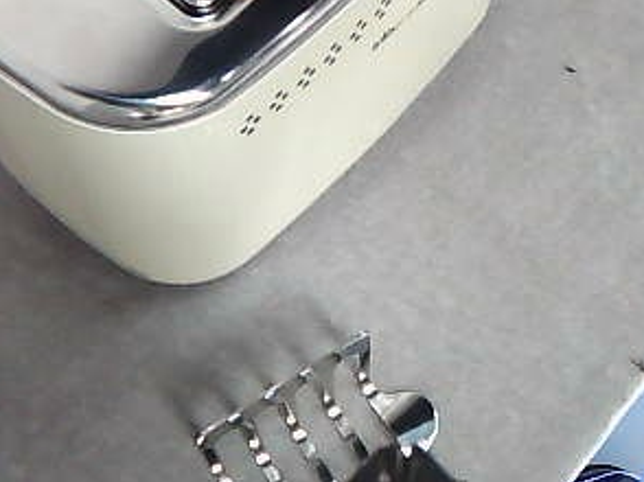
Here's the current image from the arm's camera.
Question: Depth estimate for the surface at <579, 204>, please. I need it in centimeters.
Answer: 49.8 cm

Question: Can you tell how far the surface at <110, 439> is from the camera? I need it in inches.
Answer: 17.6 in

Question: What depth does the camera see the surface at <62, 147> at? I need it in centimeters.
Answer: 34.6 cm

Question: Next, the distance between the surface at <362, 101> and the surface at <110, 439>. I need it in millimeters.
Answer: 186 mm

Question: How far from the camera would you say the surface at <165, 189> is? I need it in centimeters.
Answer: 35.7 cm

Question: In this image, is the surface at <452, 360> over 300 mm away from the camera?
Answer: yes

